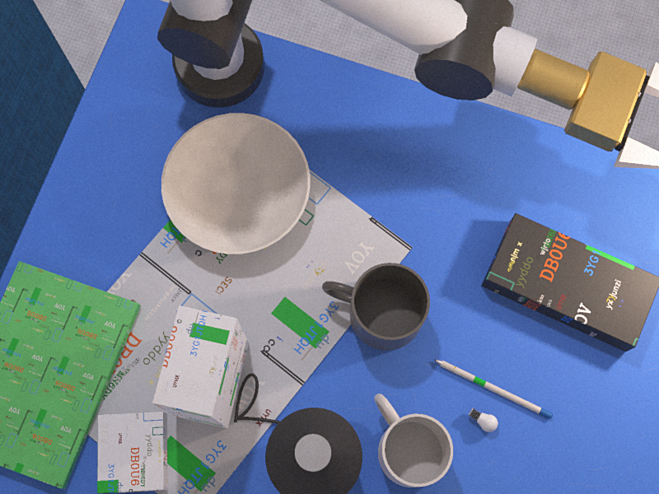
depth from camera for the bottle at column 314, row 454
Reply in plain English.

The scene depth at the bottle at column 314, row 454 is 767 mm.

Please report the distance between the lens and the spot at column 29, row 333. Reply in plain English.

The range from the camera to the spot at column 29, row 333 is 1087 mm.

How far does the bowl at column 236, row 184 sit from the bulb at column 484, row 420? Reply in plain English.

The Euclidean distance from the bulb at column 484, row 420 to the bowl at column 236, row 184 measures 410 mm.

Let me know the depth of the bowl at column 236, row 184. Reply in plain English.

The z-distance from the camera to the bowl at column 236, row 184 is 1148 mm.

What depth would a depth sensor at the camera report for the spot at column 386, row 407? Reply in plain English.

The scene depth at the spot at column 386, row 407 is 1017 mm.

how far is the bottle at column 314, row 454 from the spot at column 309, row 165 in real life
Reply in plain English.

The real-world distance between the spot at column 309, row 165 and the bottle at column 314, row 454 is approximately 480 mm.

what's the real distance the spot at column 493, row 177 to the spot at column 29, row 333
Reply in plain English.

Straight-line distance, the spot at column 493, row 177 to the spot at column 29, row 333: 589 mm.

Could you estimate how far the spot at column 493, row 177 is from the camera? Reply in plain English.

The depth of the spot at column 493, row 177 is 1159 mm.

